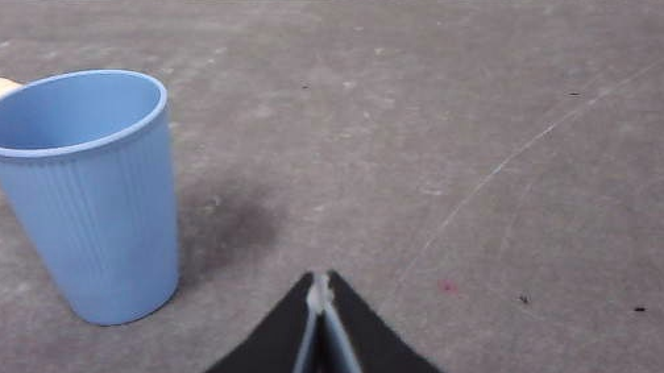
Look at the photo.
**Tell me how long the cup located at <87, 198> is, end to end. (in cm) No need to be exact. Tell me briefly.**
Around 12 cm, longest side.

**In the real world, how wide is the cup located at <87, 198> (cm)? No need to be exact. Tell me briefly.**
The cup located at <87, 198>: about 7 cm.

**how far away is the cup located at <87, 198> from the camera in this shot
(in cm) No need to be exact. Tell me briefly.**
Roughly 24 cm.

